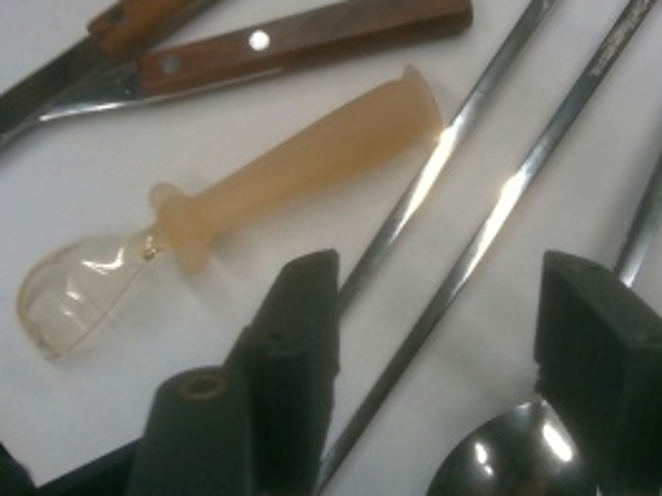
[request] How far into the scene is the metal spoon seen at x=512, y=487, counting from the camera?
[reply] Approximately 123 mm.
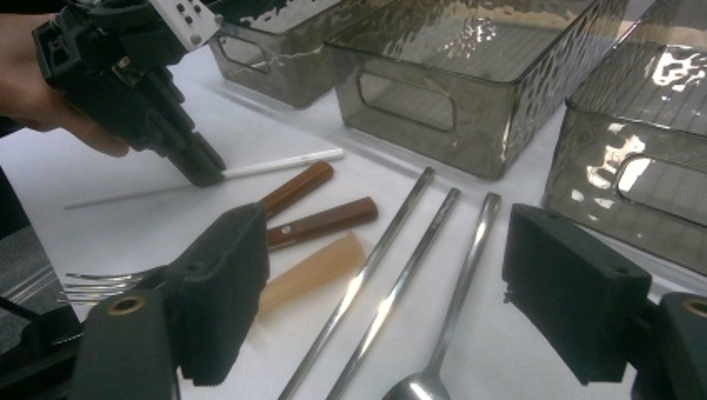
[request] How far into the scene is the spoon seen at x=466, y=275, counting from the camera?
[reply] Approximately 203 mm.
